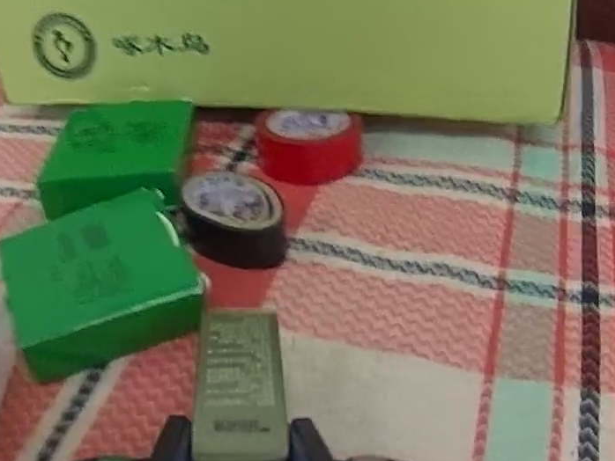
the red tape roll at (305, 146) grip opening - 4 centimeters
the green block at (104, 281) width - 6 centimeters
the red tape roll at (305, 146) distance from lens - 26 centimeters
